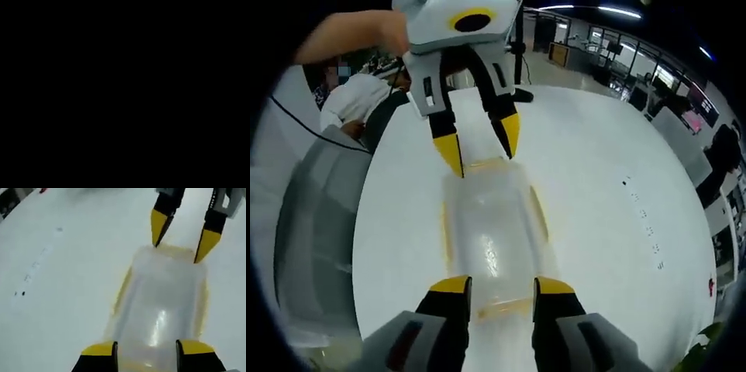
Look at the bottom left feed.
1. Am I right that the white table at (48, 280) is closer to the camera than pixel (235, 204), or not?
no
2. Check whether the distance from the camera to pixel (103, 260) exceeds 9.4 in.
yes
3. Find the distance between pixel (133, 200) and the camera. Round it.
approx. 0.41 m
